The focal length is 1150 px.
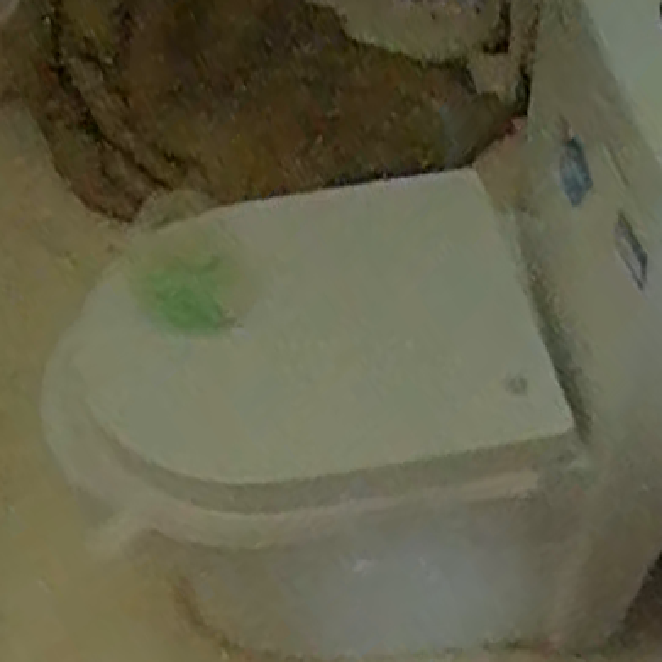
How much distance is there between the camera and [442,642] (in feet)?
4.364

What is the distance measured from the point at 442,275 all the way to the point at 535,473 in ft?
0.845

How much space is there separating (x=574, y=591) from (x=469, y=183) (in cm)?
46.6

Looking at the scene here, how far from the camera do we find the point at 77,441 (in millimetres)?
1202

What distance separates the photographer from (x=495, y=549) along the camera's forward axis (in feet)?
4.249

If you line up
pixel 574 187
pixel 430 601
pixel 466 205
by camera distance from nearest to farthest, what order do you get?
pixel 574 187 < pixel 466 205 < pixel 430 601

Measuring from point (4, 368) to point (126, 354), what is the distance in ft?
1.343

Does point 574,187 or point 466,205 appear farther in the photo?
point 466,205

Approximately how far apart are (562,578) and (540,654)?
0.101 meters

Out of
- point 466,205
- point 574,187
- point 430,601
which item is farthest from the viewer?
point 430,601

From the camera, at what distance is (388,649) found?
1.345m

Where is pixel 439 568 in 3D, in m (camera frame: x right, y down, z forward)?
(0.127, 0.276, 1.323)

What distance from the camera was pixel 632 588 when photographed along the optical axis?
1235 millimetres

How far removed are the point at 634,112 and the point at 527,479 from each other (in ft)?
1.101

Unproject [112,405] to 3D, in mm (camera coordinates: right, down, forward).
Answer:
(-221, 76, 1166)

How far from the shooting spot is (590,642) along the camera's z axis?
126.8 cm

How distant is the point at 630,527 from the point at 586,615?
0.391 ft

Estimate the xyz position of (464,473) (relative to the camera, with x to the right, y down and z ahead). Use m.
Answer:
(0.120, 0.127, 1.023)

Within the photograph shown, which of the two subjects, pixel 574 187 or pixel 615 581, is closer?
pixel 574 187

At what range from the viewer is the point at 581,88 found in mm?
971

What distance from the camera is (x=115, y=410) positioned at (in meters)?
1.170

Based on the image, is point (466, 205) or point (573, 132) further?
point (466, 205)

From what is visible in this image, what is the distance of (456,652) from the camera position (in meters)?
1.327
